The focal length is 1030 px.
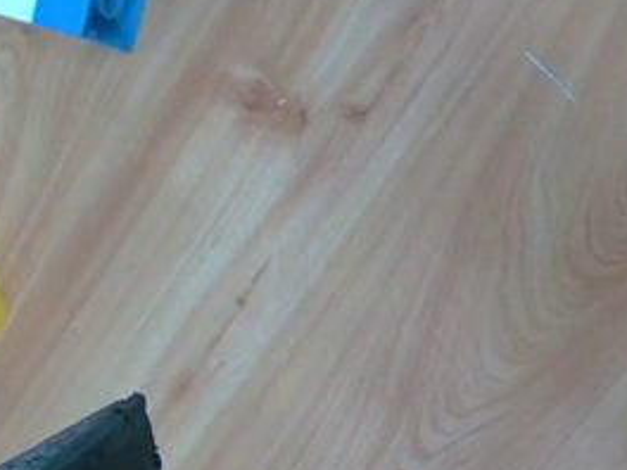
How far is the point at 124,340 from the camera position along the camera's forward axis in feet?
1.25

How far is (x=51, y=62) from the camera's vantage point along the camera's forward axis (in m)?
0.39

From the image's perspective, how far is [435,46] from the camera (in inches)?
13.37

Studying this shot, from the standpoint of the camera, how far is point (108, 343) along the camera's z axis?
383 mm

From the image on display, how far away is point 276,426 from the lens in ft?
1.18

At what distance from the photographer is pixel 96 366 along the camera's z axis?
38.5cm

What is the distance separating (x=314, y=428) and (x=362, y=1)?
145 mm

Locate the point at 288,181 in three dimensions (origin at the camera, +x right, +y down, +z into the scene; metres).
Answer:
(-0.007, -0.018, 0.358)

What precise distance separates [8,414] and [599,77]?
0.25 m

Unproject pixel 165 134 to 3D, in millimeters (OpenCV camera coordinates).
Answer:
(-50, -35, 375)

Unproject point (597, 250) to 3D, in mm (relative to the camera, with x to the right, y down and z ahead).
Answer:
(91, 5, 320)

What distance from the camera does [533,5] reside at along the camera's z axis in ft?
1.08

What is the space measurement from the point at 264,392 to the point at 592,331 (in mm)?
116

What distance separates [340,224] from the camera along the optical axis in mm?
351

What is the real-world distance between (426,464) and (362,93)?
0.13m

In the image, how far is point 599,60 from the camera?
12.61 inches
